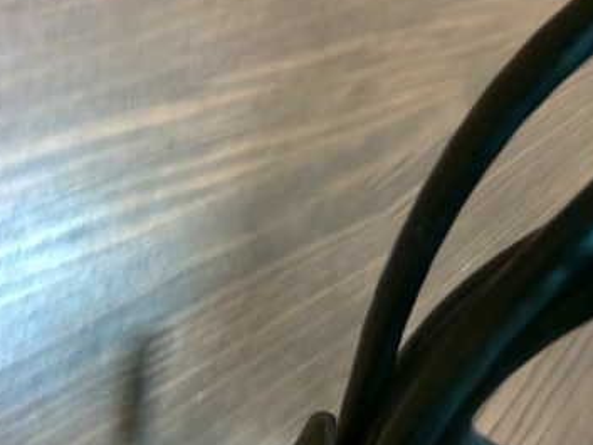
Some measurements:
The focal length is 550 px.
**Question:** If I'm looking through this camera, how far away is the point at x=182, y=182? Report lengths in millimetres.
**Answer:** 241

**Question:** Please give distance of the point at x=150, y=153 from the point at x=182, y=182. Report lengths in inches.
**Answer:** 0.7

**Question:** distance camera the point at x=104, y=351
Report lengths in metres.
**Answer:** 0.206

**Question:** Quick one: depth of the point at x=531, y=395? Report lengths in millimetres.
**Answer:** 281

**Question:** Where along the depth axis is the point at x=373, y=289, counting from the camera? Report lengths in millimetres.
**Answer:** 262

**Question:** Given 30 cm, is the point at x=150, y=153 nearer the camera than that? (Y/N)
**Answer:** Y

